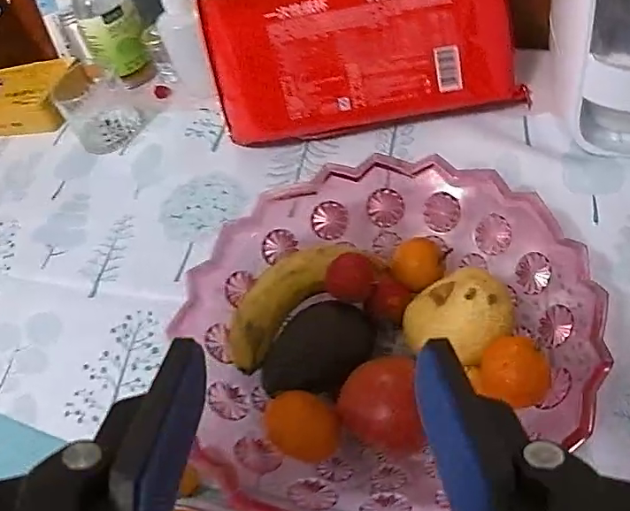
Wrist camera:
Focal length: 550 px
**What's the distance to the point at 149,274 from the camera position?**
46.7 cm

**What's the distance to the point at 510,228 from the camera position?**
36.5 cm

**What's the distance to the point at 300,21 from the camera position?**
43.8 cm

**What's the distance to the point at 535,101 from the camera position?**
50.5 cm

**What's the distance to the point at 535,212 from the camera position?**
35.1 cm

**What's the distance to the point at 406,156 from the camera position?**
49.5 cm

